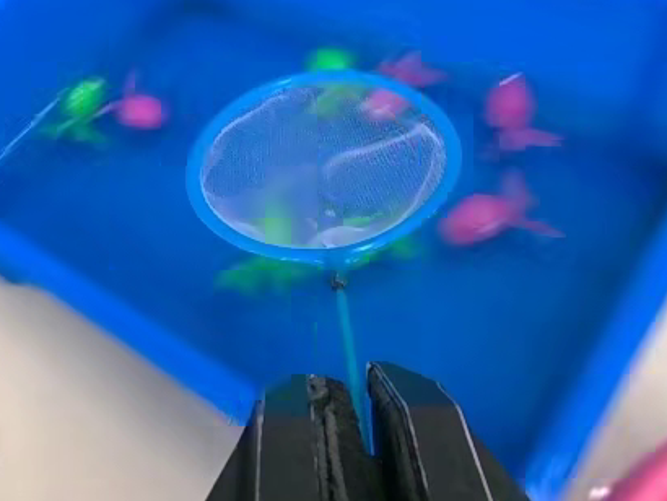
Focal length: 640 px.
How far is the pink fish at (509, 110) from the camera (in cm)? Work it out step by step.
Real span ≈ 2.9 cm
Edges: (495, 86), (530, 145)
Span in the image = √((530 - 495)² + (145 - 86)²) = 69 px
Depth = focal length · real span / span in the image = 640 · 2.9 / 69 = 26.9 cm
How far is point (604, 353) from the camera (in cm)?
15.9
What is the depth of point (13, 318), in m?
0.304
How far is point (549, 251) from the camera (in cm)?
23.7
